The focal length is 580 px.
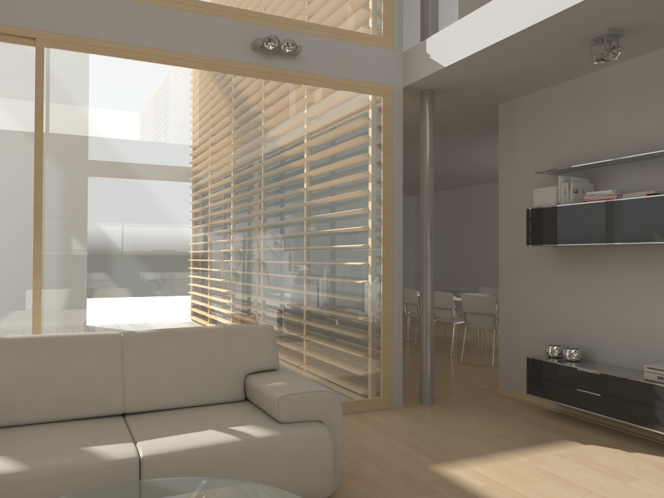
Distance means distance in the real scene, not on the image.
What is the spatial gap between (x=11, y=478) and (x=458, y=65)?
378 centimetres

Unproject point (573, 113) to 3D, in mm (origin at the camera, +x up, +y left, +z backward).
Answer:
(1089, -1946, -4632)

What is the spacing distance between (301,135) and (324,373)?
6.15ft

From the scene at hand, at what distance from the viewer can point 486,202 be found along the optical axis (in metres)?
11.2

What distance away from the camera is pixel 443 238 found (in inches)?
487

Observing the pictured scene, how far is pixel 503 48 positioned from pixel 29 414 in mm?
3634

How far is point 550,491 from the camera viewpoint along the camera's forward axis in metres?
3.09

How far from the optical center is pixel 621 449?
3785mm

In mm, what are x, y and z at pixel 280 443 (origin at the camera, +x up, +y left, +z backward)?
(-917, 243, -2707)

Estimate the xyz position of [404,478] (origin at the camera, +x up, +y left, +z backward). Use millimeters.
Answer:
(-1303, -414, -3260)

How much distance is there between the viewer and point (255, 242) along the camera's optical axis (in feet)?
14.1

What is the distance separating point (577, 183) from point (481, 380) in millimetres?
2427

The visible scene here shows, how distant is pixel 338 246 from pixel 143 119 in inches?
67.9

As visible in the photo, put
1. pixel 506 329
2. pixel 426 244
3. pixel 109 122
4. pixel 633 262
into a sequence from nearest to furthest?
pixel 109 122 < pixel 633 262 < pixel 426 244 < pixel 506 329

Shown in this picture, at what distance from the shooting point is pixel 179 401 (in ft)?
10.2

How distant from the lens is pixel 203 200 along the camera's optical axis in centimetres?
413

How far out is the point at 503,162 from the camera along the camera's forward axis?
5.35m

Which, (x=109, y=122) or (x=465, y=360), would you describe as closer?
(x=109, y=122)

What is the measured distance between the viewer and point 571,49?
13.1 ft

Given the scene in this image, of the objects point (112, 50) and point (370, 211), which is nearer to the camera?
point (112, 50)

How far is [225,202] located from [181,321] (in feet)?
2.97

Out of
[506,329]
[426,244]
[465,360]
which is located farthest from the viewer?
[465,360]

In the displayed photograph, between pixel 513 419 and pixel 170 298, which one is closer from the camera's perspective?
pixel 170 298
